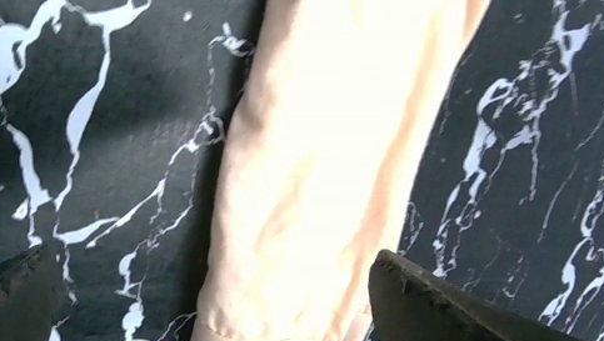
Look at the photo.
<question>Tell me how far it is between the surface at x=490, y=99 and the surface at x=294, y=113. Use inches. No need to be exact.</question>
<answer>roughly 5 in</answer>
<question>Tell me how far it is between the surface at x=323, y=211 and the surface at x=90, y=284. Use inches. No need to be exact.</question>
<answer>roughly 4 in</answer>
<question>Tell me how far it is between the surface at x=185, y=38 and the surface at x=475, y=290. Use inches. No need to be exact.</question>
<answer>roughly 10 in</answer>
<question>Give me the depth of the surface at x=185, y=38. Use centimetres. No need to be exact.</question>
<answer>It's roughly 18 cm from the lens.</answer>
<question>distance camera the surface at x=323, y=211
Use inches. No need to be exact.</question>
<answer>Maybe 8 in.</answer>
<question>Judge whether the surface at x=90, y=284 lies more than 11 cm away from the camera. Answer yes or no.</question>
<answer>yes</answer>
